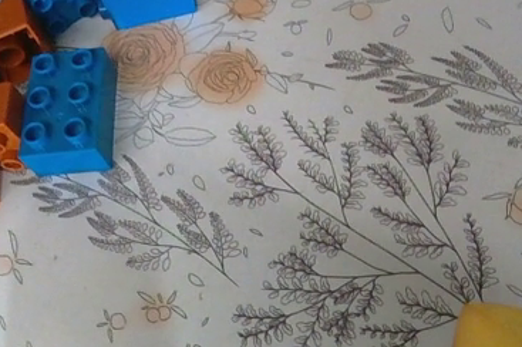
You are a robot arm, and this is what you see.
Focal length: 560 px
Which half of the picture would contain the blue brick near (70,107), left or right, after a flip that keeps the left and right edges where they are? left
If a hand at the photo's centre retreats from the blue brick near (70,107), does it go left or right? right
